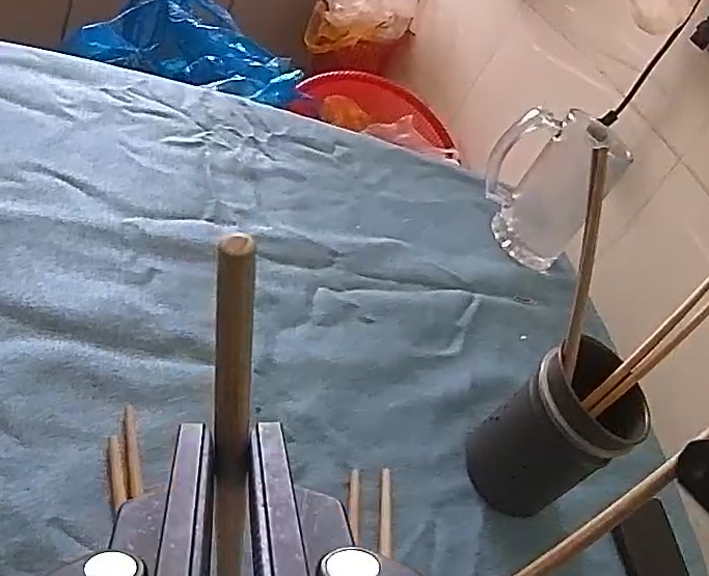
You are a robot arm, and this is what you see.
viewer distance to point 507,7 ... 1.025 m
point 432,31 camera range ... 1.227 m
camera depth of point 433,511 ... 0.367 m
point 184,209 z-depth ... 0.439 m
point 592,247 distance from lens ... 0.336 m
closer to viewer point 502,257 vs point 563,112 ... point 502,257
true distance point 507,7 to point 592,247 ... 0.842 m
